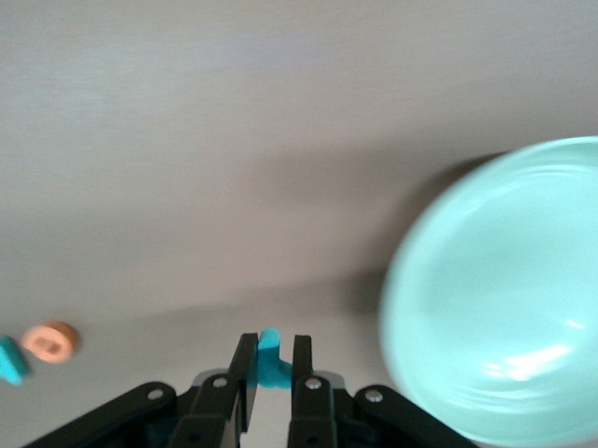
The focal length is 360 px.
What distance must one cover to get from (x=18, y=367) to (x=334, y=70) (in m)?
0.270

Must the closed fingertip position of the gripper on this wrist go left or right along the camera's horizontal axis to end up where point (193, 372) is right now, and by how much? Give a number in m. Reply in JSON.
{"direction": "left", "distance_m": 0.061}

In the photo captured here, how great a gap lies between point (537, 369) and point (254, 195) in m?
0.224

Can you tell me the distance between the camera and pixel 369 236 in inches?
8.60

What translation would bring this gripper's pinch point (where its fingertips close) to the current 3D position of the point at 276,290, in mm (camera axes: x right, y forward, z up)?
(-5, 63, 19)

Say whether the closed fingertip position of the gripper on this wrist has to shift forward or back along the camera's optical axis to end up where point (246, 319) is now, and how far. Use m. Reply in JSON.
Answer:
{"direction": "forward", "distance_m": 0.068}

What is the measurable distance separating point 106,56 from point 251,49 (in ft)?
0.252

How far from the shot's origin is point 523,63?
194mm

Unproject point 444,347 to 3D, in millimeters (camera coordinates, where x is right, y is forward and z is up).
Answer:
(94, 237, -81)

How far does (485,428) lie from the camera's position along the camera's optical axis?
23.7cm

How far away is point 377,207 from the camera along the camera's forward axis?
214mm

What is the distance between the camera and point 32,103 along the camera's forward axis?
0.194 m

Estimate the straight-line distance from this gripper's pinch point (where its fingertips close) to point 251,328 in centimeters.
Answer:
7.3

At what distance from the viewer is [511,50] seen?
0.631 ft

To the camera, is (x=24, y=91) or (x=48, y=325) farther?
(x=48, y=325)

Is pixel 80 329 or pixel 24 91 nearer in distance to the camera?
pixel 24 91

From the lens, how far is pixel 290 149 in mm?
204

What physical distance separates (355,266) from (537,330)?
0.132 m

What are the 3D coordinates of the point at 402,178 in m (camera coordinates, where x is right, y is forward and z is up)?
(0.058, 0.209, 0.027)

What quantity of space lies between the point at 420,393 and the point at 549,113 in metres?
0.183

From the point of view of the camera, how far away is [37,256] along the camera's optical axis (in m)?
0.217

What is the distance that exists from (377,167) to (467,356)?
0.467 feet

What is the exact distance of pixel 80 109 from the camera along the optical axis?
0.195 metres

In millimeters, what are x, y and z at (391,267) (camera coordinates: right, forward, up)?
(56, 224, -26)
